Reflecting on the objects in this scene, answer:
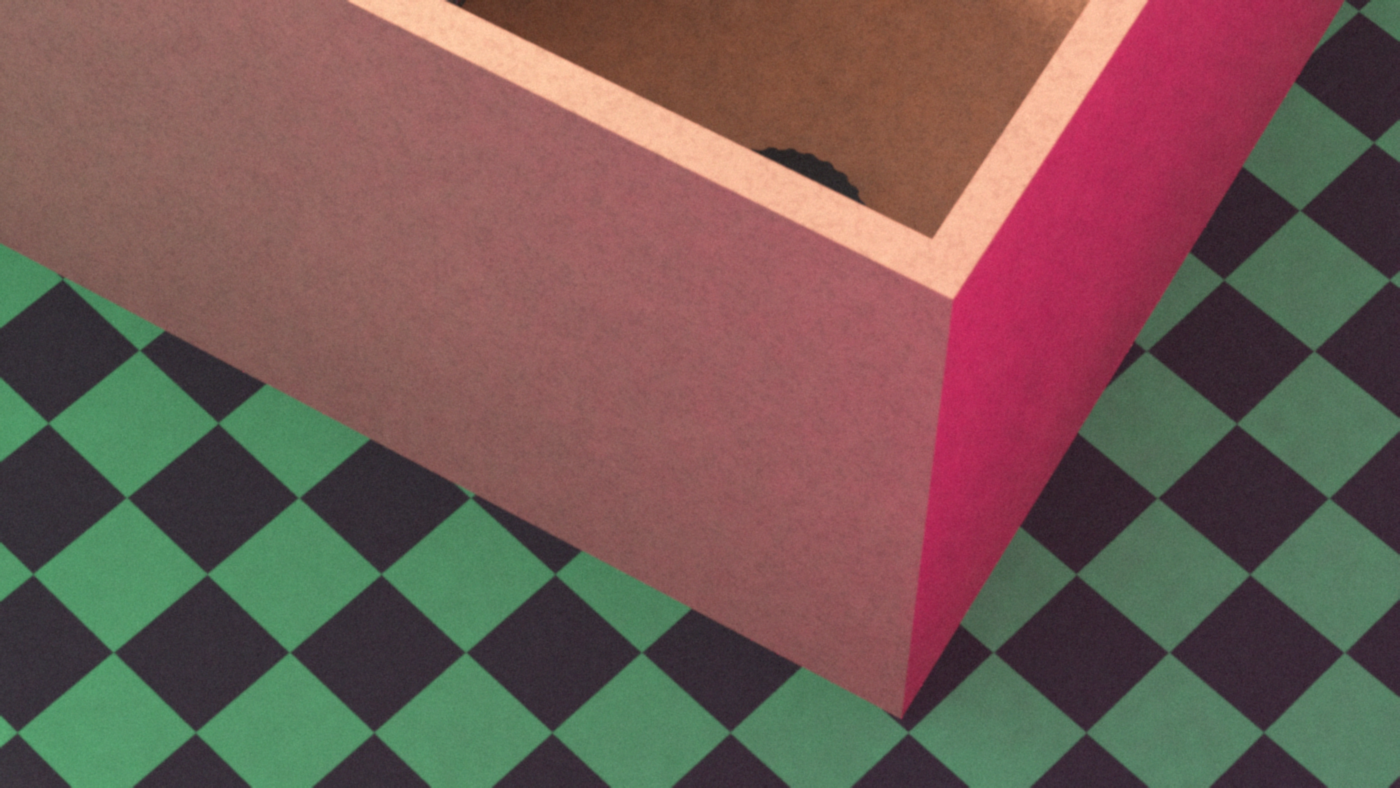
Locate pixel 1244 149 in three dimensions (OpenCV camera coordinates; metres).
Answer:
(0.125, -0.056, 0.848)

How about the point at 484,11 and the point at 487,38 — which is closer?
the point at 487,38

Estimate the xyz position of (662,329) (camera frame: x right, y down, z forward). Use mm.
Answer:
(-7, -12, 703)

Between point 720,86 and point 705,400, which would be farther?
point 720,86

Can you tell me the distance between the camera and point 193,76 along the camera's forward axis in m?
0.725

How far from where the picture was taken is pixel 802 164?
0.828 meters

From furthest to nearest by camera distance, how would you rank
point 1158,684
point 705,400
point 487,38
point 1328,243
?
point 1328,243 → point 1158,684 → point 705,400 → point 487,38

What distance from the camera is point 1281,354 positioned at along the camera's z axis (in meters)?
0.830

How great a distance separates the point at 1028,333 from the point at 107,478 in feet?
0.723

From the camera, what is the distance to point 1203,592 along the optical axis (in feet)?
2.624

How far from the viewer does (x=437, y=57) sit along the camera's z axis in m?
0.667

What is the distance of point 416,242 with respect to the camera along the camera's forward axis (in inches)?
28.75

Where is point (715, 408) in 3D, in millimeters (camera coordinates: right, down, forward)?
(3, 3, 717)

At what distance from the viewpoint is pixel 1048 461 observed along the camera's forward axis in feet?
2.633

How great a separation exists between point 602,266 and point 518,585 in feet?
0.408

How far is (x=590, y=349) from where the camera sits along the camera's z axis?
72.6 cm

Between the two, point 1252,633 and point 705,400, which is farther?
point 1252,633

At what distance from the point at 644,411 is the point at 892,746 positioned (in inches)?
3.92

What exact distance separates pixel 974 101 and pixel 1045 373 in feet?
0.421

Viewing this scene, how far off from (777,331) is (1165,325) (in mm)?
179

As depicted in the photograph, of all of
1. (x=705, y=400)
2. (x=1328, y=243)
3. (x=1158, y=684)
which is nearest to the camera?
(x=705, y=400)

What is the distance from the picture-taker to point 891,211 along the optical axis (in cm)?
84.6

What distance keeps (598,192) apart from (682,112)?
18.7 centimetres
